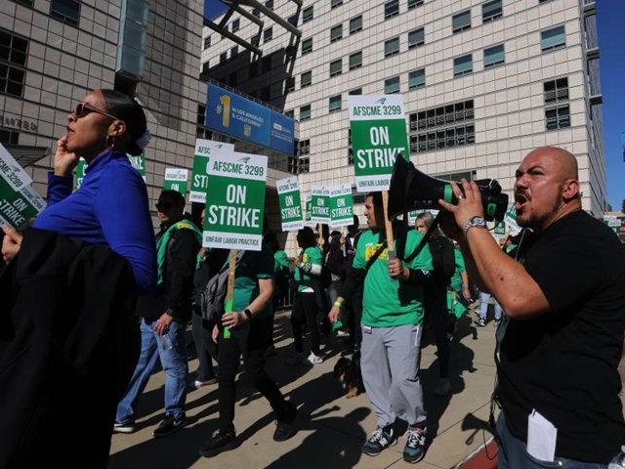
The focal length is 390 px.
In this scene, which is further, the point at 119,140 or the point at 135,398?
the point at 135,398

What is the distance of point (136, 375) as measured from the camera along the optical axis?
11.7ft

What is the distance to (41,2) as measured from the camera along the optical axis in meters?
20.3

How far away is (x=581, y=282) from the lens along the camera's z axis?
4.51ft

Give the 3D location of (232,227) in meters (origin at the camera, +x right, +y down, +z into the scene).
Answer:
(-0.73, -0.07, 3.55)

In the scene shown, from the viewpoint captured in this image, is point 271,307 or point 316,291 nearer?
point 271,307

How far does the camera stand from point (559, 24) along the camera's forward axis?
25.0 m

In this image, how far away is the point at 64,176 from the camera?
1.93 meters

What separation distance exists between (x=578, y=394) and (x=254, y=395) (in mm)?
3715

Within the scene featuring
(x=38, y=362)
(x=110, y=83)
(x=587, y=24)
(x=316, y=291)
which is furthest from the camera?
(x=587, y=24)

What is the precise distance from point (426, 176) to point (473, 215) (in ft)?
1.11

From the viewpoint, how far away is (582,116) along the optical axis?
23.8m

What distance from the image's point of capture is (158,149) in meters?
25.0

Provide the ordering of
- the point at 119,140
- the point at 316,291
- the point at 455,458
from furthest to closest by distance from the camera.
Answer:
1. the point at 316,291
2. the point at 455,458
3. the point at 119,140

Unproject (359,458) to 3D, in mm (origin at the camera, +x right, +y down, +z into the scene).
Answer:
(374, 1771, 3081)

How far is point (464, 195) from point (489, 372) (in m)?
4.52

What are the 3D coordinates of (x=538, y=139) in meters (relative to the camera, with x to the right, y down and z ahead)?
(14.74, -6.21, 25.48)

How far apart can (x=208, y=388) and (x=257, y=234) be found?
2.38 m

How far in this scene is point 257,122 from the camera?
2937cm

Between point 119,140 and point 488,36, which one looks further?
point 488,36

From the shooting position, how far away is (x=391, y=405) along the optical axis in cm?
331

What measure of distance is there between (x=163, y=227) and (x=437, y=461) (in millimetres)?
3241

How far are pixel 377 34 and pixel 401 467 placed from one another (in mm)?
36322
